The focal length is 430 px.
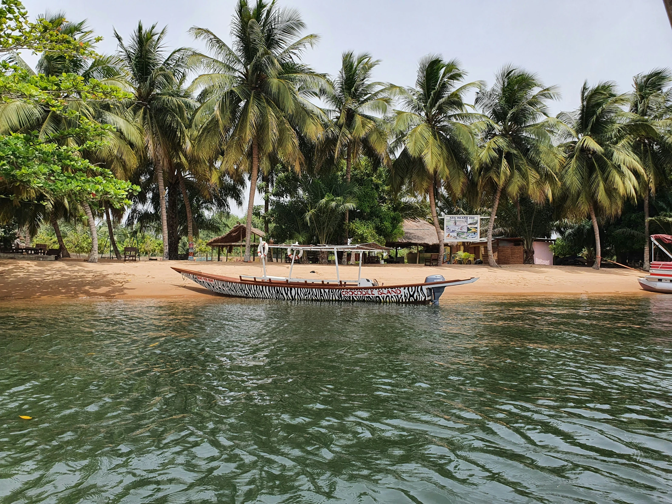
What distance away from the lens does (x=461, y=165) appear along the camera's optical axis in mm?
27828

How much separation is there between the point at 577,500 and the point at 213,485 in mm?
2801

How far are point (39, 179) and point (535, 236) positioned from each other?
3228 cm

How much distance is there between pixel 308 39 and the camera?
22781mm

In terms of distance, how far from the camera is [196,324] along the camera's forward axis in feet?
36.2

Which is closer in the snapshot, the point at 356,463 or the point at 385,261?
the point at 356,463

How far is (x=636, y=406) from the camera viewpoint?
5.28 m

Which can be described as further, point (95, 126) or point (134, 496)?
point (95, 126)

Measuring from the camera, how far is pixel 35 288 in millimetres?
16891

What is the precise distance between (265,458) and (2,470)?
2164 mm

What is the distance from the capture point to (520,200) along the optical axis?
3381 centimetres

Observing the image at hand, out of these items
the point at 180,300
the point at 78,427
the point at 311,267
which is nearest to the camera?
the point at 78,427

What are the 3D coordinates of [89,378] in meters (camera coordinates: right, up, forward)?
(-3.50, -1.80, 6.15)

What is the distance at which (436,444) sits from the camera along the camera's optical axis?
4211 mm

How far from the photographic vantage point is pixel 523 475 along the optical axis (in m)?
3.66

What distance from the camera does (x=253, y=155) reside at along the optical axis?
23625mm

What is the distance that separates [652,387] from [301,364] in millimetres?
5082

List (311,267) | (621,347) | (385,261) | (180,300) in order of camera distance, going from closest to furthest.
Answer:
(621,347) → (180,300) → (311,267) → (385,261)

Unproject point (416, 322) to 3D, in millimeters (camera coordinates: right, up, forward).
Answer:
(2165, -1896, 11664)

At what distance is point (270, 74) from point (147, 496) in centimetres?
2234

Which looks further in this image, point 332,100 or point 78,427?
point 332,100

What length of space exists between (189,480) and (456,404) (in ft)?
10.6

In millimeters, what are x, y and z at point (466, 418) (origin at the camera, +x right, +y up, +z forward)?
(1467, -1868, 4863)
